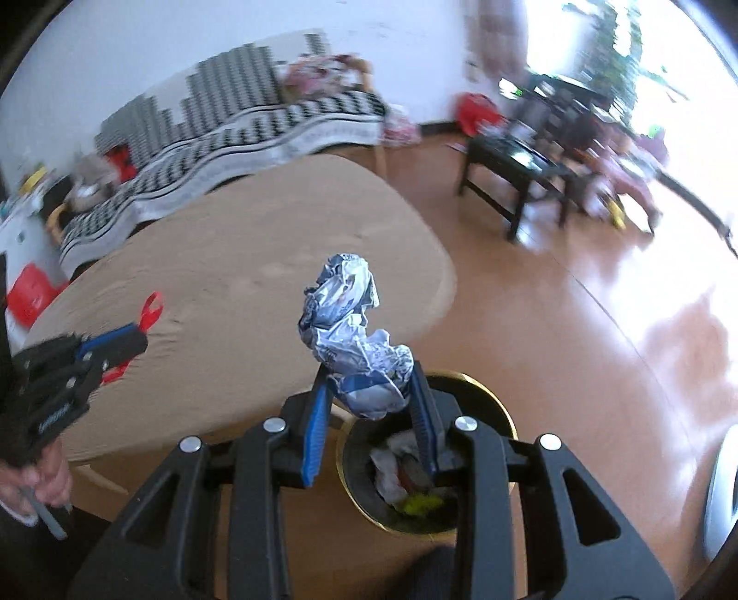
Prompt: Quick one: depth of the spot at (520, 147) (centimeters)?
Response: About 95 cm.

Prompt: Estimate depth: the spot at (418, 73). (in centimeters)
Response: About 146 cm.

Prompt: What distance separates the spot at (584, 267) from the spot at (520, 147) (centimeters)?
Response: About 57 cm.

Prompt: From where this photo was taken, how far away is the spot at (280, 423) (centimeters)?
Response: About 8 cm.

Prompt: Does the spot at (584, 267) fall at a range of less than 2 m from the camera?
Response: Yes.

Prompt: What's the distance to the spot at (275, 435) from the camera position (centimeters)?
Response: About 7 cm.

